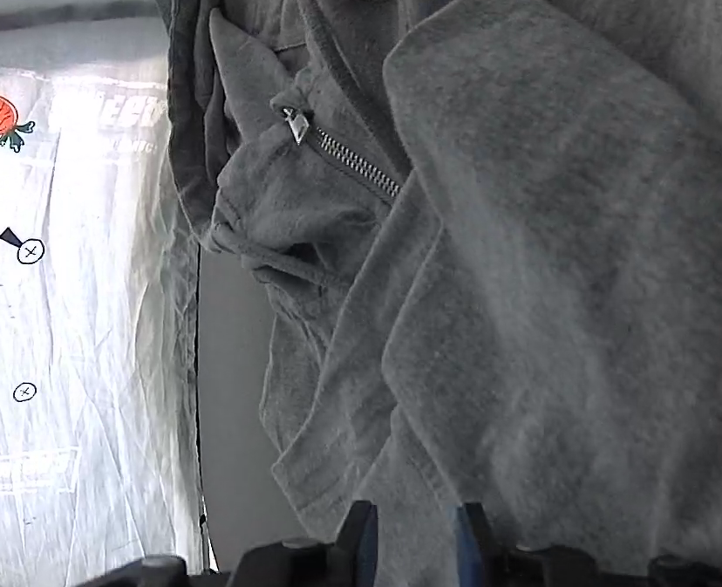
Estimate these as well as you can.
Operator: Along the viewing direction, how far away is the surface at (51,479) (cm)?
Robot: 73.9 cm.
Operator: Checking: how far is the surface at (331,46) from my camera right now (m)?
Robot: 0.201 m.
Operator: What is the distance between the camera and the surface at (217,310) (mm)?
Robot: 525 mm.
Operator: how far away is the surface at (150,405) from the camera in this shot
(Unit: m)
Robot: 0.740 m.
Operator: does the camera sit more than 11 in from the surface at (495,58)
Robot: No.
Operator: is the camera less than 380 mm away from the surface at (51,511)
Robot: No.
